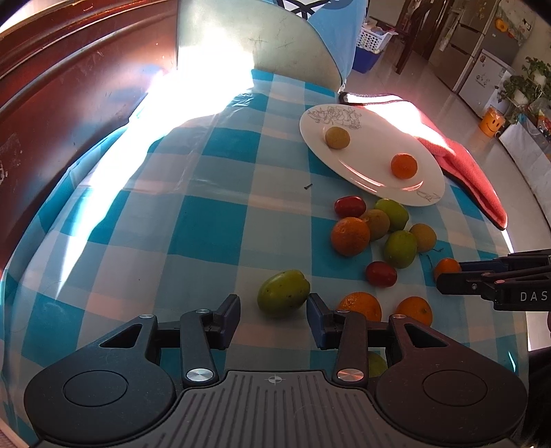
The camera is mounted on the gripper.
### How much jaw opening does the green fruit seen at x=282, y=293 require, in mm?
36 millimeters

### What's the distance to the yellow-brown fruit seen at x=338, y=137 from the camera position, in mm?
275 millimeters

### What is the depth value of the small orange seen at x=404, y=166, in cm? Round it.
27 centimeters

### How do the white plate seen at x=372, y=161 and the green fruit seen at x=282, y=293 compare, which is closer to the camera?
the green fruit

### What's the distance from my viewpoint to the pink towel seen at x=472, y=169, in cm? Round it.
30 centimeters

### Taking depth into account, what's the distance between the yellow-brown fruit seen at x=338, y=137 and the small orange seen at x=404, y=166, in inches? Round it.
3 inches

